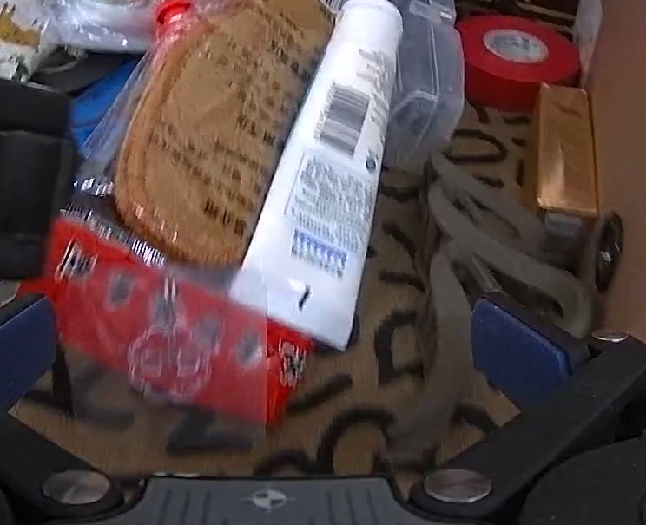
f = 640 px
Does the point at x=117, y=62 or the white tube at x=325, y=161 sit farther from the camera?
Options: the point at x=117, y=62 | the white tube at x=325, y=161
the point at x=117, y=62
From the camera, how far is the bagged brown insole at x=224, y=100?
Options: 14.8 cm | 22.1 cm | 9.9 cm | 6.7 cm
22.1 cm
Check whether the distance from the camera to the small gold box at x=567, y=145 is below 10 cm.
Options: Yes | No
No
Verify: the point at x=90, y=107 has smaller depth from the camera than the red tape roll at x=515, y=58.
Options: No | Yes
Yes
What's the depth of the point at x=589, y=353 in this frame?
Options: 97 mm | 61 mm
97 mm
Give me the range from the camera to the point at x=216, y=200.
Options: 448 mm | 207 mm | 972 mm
207 mm
